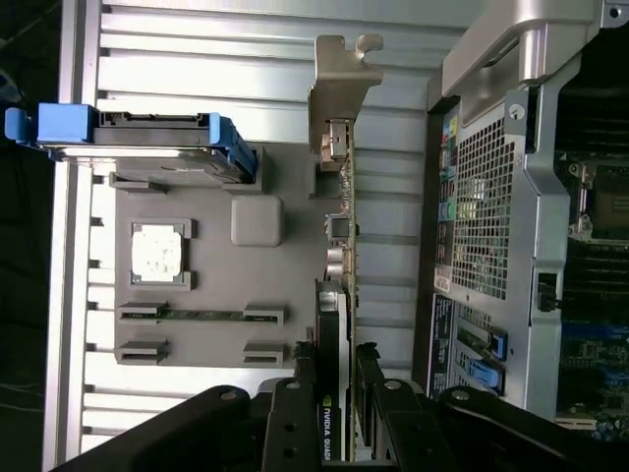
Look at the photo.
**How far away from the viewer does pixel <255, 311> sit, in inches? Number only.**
13.2

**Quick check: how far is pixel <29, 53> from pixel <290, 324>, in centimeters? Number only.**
138.5

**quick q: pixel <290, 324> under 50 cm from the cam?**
yes

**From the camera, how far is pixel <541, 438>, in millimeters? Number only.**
83

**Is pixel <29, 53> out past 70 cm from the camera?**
yes

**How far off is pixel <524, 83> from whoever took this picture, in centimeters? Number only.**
20.9

